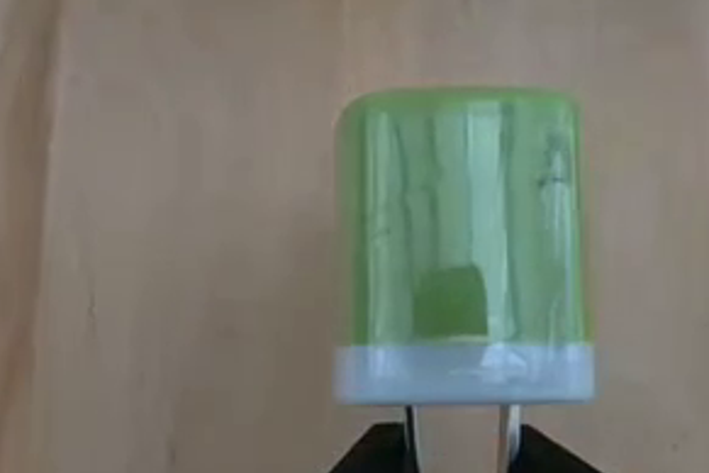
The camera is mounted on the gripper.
Prompt: How about the green plug-in charger at (x=461, y=220), does it exceed 4 cm across? (Y/N)
Response: N

